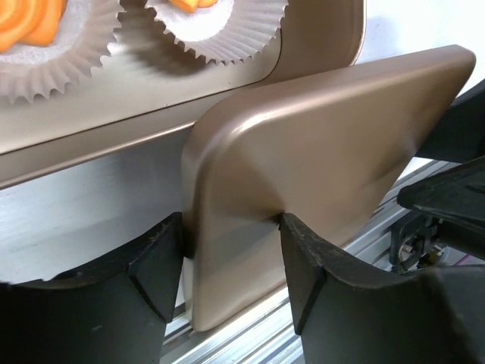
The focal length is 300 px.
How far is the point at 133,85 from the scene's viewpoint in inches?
5.25

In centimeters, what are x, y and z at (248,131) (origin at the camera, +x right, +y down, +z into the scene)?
(0.1, -1.8, 9.8)

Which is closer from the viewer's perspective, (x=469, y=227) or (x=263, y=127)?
(x=263, y=127)

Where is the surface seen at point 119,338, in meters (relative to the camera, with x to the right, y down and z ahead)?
(-0.031, 0.037, 0.072)

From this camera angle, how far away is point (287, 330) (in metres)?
0.26

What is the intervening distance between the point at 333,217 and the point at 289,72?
0.319 feet

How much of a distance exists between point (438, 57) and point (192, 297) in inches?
7.10

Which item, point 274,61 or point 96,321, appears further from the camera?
point 274,61

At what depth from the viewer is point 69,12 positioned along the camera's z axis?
109mm

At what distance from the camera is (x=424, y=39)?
0.26m

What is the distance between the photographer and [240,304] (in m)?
0.21

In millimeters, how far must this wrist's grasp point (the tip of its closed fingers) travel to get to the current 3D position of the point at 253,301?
98

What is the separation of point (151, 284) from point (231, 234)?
0.05m

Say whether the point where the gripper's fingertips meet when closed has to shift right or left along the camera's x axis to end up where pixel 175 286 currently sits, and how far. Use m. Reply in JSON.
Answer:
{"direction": "left", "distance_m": 0.024}

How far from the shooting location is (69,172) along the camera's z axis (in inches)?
5.11

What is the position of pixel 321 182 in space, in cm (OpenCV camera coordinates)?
(4.0, -0.2, 15.3)

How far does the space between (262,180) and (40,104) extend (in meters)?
0.09

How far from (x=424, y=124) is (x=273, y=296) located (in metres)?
0.16

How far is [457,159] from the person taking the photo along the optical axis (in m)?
0.22

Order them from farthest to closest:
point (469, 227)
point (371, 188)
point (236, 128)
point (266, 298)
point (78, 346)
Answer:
point (266, 298) > point (371, 188) > point (469, 227) > point (236, 128) > point (78, 346)

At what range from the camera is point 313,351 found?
8.8 cm

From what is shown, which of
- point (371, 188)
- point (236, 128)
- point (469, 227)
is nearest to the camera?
point (236, 128)

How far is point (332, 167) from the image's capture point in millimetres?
149

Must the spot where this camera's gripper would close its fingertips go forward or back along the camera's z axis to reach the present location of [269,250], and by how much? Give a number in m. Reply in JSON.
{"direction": "forward", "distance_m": 0.022}

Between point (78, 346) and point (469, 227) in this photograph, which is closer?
point (78, 346)

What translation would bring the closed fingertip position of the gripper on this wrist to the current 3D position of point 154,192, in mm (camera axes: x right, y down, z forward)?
(-42, -13, 6)
